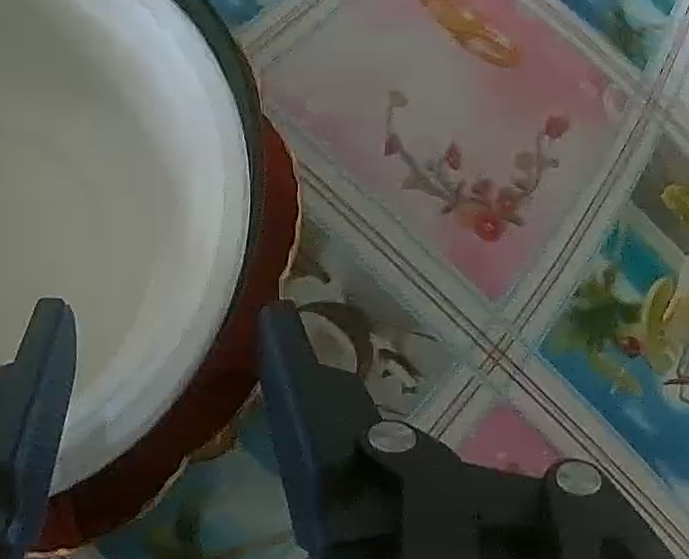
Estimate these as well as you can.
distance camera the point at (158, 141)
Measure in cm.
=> Its depth is about 14.7 cm.
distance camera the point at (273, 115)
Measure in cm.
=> Its depth is about 22.7 cm.
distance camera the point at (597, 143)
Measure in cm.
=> Its depth is about 25.8 cm.
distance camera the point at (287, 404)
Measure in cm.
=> Its depth is about 9.5 cm.
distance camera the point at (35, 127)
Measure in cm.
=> Its depth is about 16.0 cm.
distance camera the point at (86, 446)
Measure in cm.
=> Its depth is about 11.5 cm.
